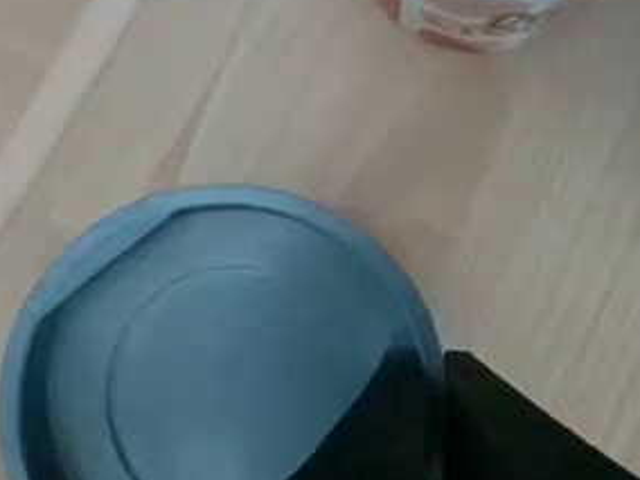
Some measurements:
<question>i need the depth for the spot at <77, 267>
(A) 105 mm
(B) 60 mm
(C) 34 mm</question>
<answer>(A) 105 mm</answer>
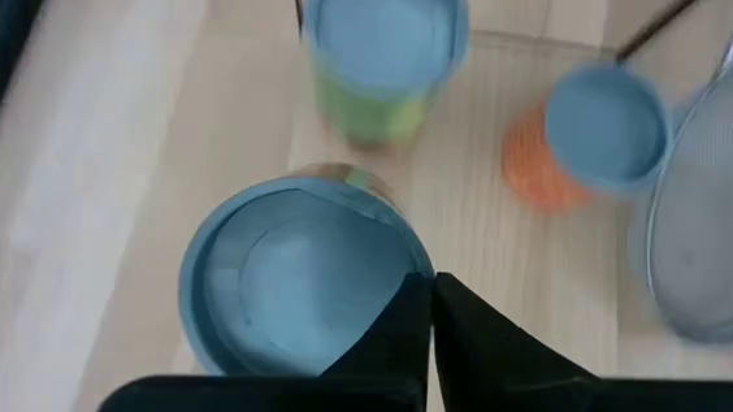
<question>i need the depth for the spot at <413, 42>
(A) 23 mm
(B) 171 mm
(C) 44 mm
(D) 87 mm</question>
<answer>(B) 171 mm</answer>
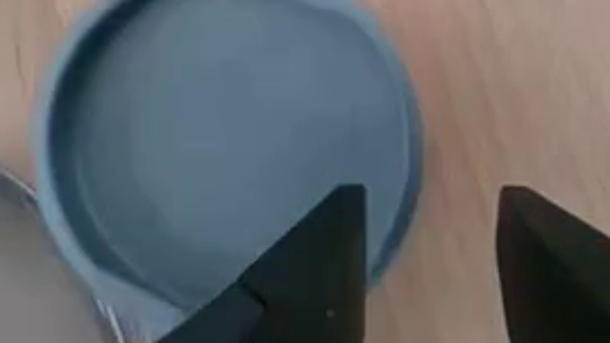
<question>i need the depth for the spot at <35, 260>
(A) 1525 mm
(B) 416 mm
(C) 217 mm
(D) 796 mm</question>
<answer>(C) 217 mm</answer>
